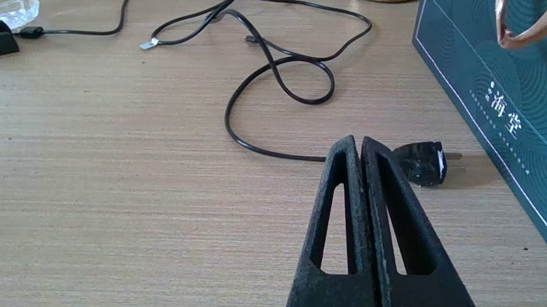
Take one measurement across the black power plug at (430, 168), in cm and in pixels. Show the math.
True span ≈ 3.0 cm
Endpoints: (424, 142), (435, 185)
Span in pixels = √((435 − 424)² + (185 − 142)²) = 44 px
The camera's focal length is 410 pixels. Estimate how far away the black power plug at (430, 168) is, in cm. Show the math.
Distance from the camera = focal length × true span ÷ span in pixels = 410 × 3.0 ÷ 44 = 28.0 cm
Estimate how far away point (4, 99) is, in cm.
34.1
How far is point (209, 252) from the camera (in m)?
0.242
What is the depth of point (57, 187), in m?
0.276
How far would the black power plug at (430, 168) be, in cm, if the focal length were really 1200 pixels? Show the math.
Distance from the camera = focal length × true span ÷ span in pixels = 1200 × 3.0 ÷ 44 = 81.8 cm
